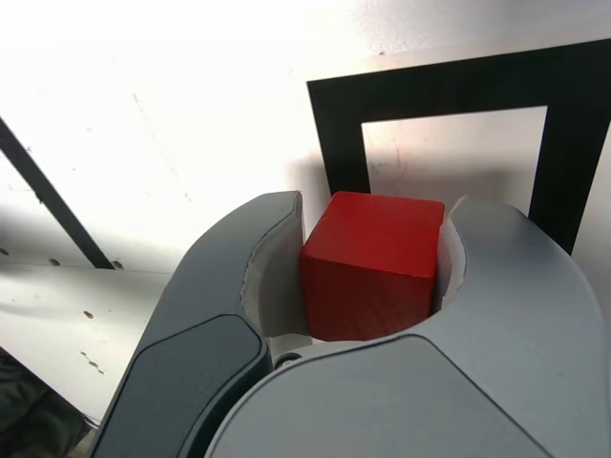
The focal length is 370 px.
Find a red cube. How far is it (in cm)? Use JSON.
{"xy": [368, 262], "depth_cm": 10.5}
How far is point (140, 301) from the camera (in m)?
0.284
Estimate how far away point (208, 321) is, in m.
0.074
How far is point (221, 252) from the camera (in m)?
0.091
